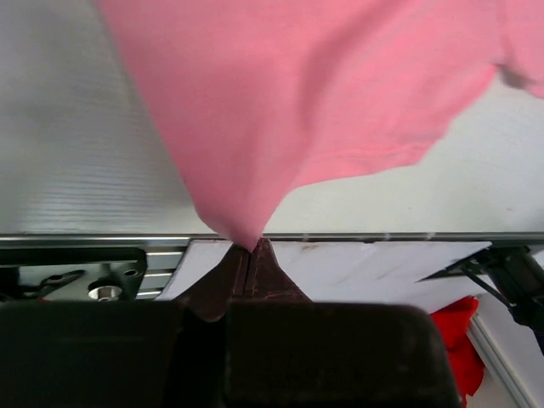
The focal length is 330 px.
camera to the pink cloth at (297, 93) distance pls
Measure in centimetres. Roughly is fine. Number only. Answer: 14
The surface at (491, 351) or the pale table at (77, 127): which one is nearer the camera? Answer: pale table at (77, 127)
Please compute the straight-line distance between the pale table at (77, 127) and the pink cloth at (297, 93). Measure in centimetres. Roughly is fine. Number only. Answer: 9
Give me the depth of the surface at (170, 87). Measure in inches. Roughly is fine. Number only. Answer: 5
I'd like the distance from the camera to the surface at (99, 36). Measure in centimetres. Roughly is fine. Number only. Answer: 10
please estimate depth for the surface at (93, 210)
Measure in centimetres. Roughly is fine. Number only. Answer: 17
